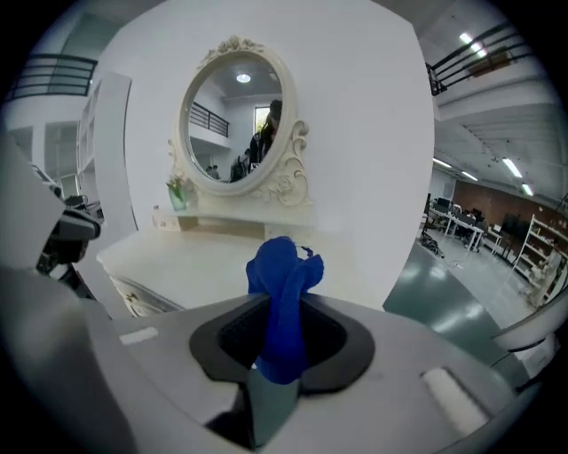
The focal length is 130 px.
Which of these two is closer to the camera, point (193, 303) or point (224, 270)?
point (193, 303)

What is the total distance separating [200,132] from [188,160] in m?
0.13

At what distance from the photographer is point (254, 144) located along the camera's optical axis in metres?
0.47

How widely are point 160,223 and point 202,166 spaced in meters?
0.33

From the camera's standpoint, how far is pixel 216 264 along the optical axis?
34.7 cm

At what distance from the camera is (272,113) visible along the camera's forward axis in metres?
0.42

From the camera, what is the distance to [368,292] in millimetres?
266

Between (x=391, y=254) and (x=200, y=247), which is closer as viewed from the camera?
(x=200, y=247)

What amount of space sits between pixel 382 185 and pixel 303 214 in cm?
34.0

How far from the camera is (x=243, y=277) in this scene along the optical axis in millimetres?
314

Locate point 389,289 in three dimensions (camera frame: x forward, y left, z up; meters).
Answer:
(0.630, -0.615, -0.367)

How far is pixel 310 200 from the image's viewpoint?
49.5 centimetres

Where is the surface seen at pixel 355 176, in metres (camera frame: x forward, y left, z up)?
(0.444, -0.261, 0.190)

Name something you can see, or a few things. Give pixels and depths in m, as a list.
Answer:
- cloth (282, 287): 0.098 m

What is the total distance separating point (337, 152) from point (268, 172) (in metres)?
0.26

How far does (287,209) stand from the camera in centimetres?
51.5

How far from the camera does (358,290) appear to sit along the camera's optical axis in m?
0.28
